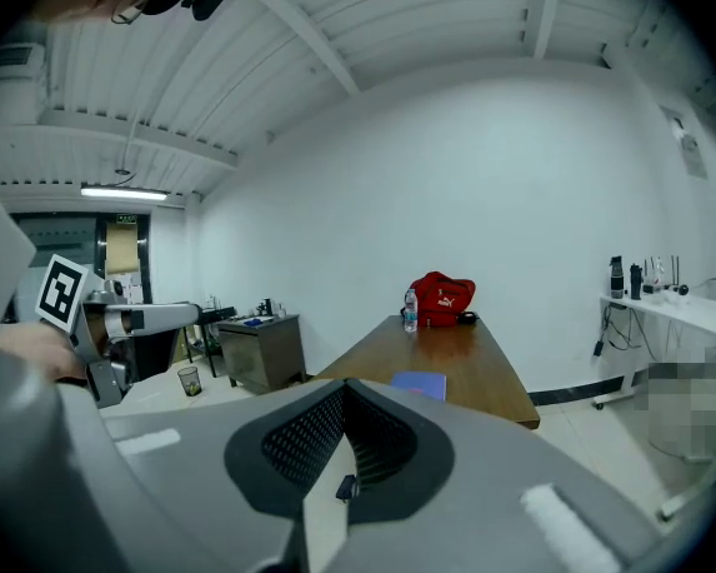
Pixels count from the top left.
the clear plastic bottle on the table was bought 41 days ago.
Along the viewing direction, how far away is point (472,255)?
About 1091 millimeters
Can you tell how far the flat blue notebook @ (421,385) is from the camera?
About 454 millimeters
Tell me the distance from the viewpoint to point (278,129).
About 1714 millimeters
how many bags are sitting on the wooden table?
just one
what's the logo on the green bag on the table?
the bag is actually red, and it has a white puma logo on it.
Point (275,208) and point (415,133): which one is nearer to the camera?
Point (415,133)
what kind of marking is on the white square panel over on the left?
it has a blocky black and white square code on it.
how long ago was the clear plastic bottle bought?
41 days ago
